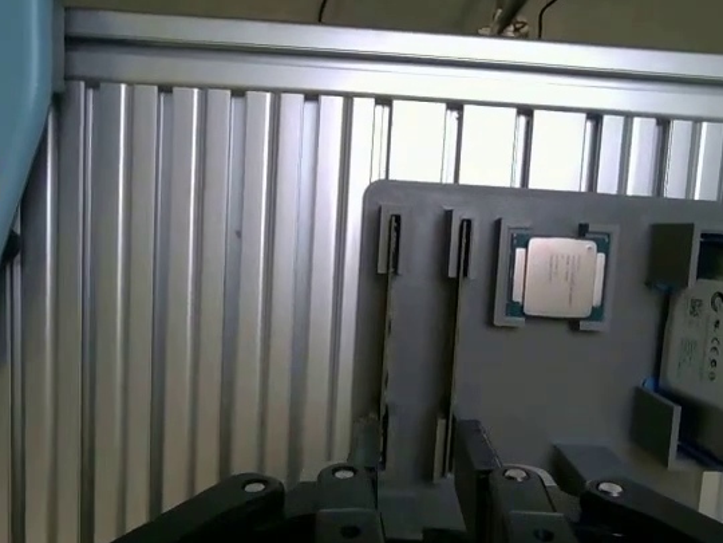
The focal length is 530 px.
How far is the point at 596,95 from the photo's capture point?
29.3 centimetres

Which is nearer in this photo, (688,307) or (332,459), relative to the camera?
(688,307)

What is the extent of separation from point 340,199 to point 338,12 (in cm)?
94.3

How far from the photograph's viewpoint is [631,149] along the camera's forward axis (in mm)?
295

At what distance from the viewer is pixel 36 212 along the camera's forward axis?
0.296 metres

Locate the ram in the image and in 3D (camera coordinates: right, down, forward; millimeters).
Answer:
[454,349], at (50, 42, 283)

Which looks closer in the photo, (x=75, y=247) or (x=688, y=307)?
(x=688, y=307)

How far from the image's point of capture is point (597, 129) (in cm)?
29.7

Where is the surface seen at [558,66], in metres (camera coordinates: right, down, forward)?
(0.110, -0.114, 0.291)

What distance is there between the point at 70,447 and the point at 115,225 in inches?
5.14

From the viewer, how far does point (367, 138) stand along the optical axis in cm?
29.4

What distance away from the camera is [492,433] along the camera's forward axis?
11.68 inches

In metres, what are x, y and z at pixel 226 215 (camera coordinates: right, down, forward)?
(-0.075, -0.031, 0.298)

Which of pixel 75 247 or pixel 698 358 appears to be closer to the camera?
pixel 698 358

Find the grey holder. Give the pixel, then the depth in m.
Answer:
[549, 412], 0.296 m

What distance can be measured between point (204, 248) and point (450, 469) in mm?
182

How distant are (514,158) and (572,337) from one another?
0.347ft

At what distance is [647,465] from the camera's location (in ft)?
0.978

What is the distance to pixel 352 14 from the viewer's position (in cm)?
109.8
